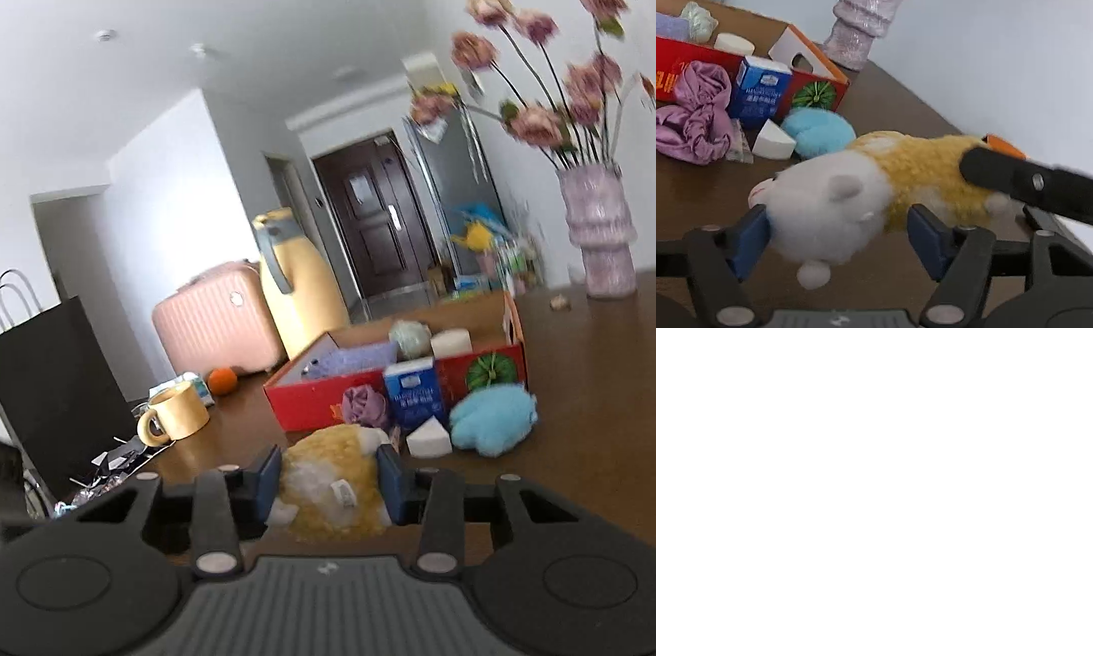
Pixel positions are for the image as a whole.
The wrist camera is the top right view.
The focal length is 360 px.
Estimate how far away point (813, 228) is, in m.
0.141
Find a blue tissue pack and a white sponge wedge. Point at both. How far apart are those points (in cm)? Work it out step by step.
Blue tissue pack: pixel (758, 92), depth ≈ 35.8 cm
White sponge wedge: pixel (772, 145), depth ≈ 34.8 cm
Gap in the image plane ≈ 5.6 cm
Depth gap = 35.8 − 34.8 = 1.0 cm
Distance = √(gap in the image plane² + depth gap²) = √(5.6² + 1.0²) = 5.7 cm
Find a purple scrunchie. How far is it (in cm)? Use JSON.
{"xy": [691, 119], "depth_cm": 28.3}
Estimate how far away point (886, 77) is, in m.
0.912
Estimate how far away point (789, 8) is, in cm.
148.3
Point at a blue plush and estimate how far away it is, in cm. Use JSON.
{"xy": [818, 131], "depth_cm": 38.4}
